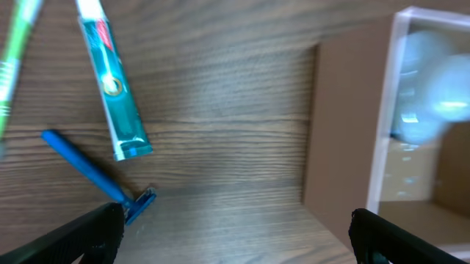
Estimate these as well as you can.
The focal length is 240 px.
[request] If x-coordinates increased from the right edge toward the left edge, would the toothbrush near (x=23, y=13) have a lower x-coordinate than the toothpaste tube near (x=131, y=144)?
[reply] no
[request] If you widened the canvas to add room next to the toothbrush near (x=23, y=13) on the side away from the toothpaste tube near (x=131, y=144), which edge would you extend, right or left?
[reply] left
